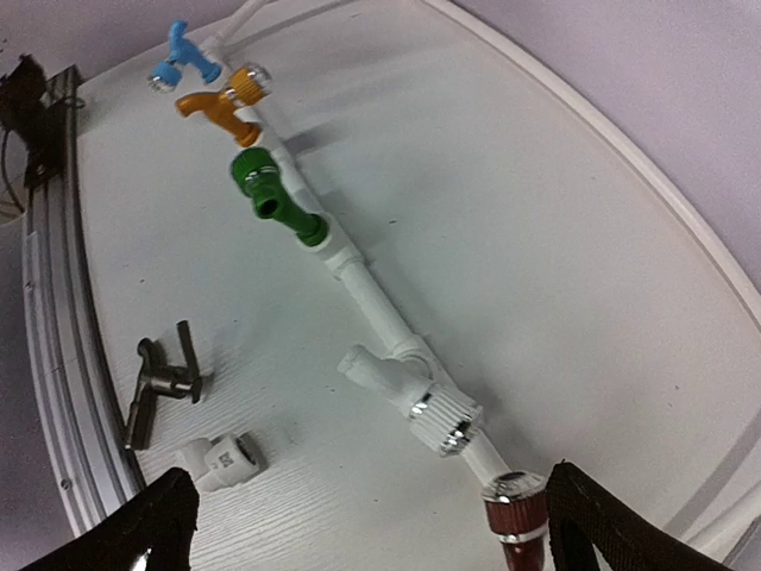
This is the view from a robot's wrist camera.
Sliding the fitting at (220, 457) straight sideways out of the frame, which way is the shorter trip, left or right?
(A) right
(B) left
(B) left
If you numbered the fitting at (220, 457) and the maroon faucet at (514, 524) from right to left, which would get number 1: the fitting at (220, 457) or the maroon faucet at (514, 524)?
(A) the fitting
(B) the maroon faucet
(B) the maroon faucet
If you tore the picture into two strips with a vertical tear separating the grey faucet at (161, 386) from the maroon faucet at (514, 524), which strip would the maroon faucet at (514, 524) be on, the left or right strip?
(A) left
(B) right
(B) right
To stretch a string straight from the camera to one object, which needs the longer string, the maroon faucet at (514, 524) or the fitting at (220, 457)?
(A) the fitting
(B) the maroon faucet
(A) the fitting
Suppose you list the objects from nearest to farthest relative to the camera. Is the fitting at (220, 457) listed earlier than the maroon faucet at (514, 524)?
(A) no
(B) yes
(A) no
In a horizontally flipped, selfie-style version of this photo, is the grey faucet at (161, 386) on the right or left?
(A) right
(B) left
(A) right
